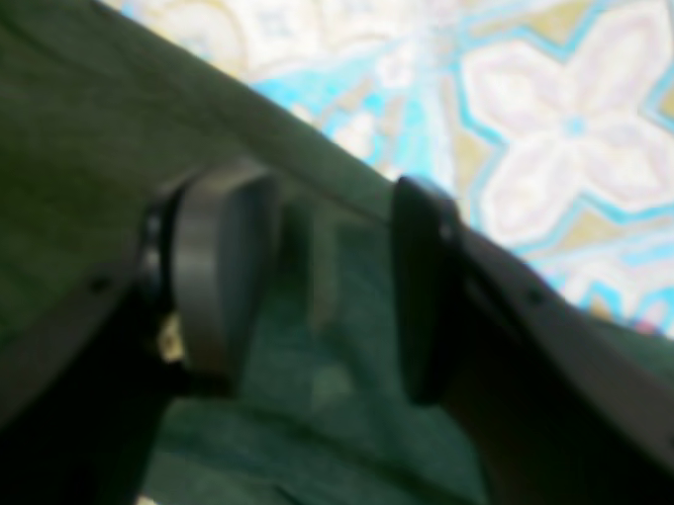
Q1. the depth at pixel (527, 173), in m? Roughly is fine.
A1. 0.19 metres

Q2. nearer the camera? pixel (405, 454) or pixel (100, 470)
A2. Pixel (100, 470)

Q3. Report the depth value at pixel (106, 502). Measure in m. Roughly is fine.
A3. 0.08 metres

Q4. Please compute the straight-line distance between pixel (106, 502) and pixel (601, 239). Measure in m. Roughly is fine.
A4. 0.17 metres

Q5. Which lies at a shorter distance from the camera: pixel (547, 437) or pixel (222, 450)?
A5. Pixel (547, 437)

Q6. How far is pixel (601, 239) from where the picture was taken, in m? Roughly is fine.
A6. 0.19 metres

